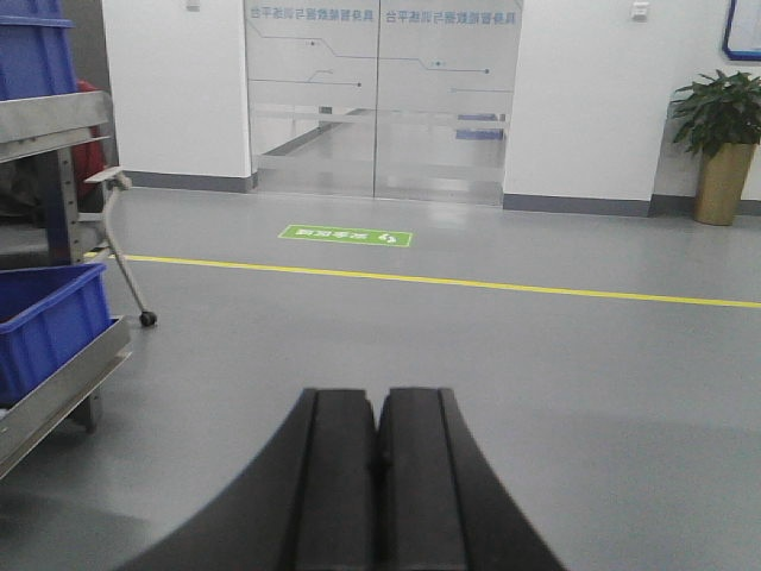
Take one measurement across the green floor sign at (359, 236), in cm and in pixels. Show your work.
Physical size ~ 74.1 cm
Opposite edges: (283, 231), (410, 240)
Size in pixels = sqrt((410 - 283)**2 + (240 - 231)**2) = 127 px
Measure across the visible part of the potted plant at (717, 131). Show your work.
Physical size ~ 90.6 cm
Opposite edges: (717, 76), (717, 224)
Size in pixels = 224 - 76 = 148 px
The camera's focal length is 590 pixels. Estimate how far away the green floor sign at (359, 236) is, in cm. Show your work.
Distance from the camera = focal length * physical size / size in pixels = 590 * 74.1 / 127 = 344.2 cm
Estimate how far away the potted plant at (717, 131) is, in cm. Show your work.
Distance from the camera = focal length * physical size / size in pixels = 590 * 90.6 / 148 = 361.2 cm
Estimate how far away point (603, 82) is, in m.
3.701
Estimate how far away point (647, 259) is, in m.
3.108
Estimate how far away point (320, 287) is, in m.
2.645
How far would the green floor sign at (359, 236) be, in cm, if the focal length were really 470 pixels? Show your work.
Distance from the camera = focal length * physical size / size in pixels = 470 * 74.1 / 127 = 274.2 cm
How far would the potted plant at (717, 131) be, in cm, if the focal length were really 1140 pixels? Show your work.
Distance from the camera = focal length * physical size / size in pixels = 1140 * 90.6 / 148 = 697.9 cm
